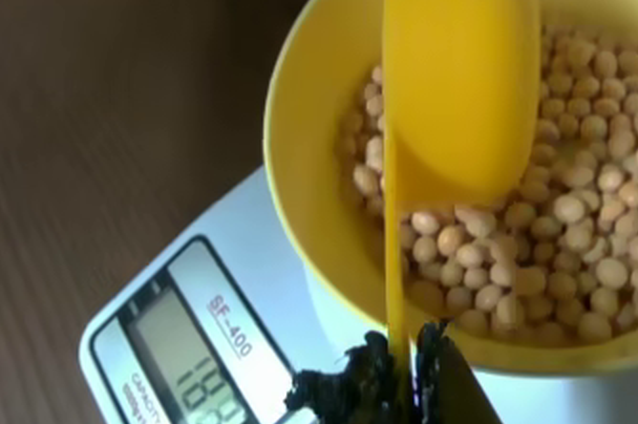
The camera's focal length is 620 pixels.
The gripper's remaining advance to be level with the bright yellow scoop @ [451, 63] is 0.037 m.
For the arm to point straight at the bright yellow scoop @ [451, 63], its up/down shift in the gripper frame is 0.043 m up.
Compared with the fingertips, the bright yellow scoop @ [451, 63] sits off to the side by 0.011 m to the right.
